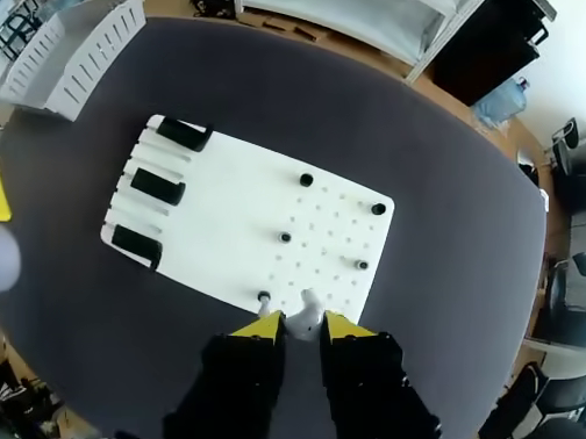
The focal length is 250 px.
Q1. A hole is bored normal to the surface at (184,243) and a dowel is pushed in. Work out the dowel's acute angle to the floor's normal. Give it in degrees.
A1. 1 degree

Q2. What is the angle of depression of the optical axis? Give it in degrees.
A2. 81 degrees

